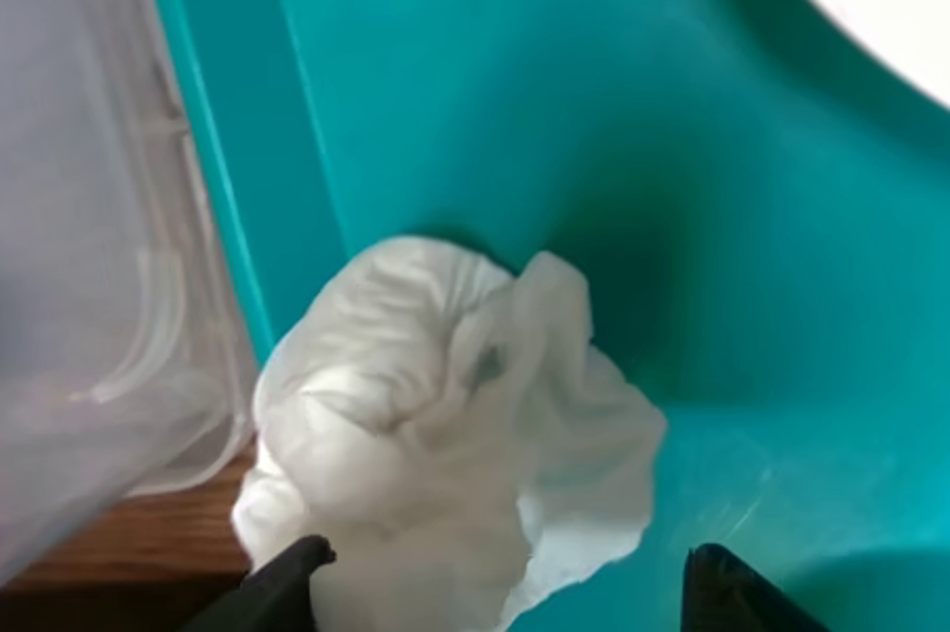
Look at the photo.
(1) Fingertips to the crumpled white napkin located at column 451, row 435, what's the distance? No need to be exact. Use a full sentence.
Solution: The gap between the jaw tips and the crumpled white napkin located at column 451, row 435 is about 2 centimeters.
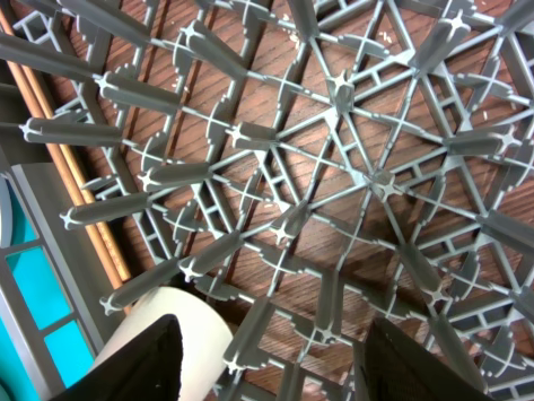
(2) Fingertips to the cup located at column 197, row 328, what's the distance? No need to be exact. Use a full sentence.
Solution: The gap between the jaw tips and the cup located at column 197, row 328 is about 14 centimeters.
